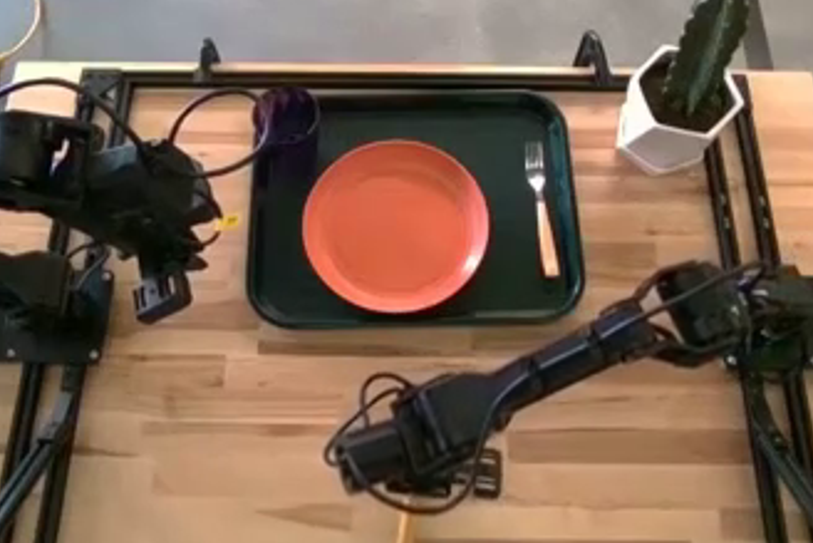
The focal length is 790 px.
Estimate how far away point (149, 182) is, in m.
0.64
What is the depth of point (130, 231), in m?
0.73
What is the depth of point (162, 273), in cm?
73.6
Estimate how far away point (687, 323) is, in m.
0.72
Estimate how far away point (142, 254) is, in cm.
76.3
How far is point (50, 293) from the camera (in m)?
0.91
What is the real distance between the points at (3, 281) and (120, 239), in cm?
23.9
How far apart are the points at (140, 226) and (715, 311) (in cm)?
53.0
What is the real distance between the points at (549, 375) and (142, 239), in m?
0.40
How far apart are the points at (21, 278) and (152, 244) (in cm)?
24.0
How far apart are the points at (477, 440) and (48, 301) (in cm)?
51.7
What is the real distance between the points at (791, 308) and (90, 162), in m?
0.74
